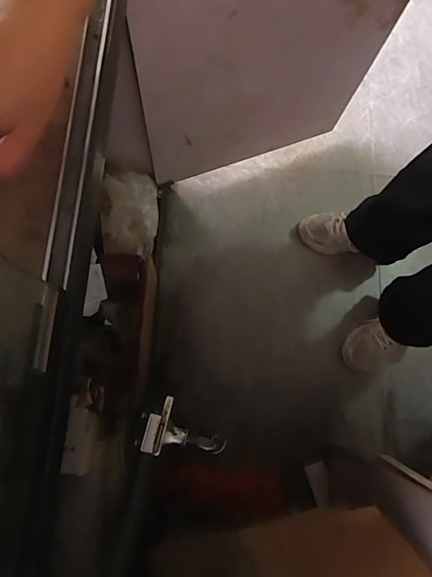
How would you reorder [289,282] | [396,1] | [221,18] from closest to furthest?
1. [221,18]
2. [396,1]
3. [289,282]

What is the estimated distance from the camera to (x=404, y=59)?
1.081m

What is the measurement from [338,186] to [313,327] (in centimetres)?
37.3

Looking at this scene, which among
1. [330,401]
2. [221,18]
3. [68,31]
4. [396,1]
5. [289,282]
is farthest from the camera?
[289,282]

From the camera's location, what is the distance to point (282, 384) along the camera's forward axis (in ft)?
2.862

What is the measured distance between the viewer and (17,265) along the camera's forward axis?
31.5 centimetres

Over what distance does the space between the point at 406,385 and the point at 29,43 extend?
93.3 cm

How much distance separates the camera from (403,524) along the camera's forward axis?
510 millimetres

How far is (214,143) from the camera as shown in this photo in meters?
0.820

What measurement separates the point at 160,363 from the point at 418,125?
90.7cm

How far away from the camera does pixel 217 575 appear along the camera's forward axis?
0.473 metres

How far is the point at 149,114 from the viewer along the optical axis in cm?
64.7

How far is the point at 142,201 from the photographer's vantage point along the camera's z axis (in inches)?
30.83

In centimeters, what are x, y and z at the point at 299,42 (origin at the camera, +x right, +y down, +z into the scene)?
(13.7, -40.2, 63.8)

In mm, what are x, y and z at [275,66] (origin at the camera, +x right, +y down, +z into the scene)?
(102, -381, 668)

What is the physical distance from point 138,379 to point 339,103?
2.412ft

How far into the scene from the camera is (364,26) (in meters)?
0.656

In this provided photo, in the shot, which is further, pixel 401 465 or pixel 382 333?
pixel 382 333

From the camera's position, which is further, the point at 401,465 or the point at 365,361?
the point at 365,361

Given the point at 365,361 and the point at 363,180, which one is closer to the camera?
the point at 365,361

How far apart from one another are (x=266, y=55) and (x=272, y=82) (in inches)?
2.78

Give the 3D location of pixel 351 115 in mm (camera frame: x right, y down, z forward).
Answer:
(361, -460, 1038)

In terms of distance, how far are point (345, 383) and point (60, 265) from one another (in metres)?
0.754
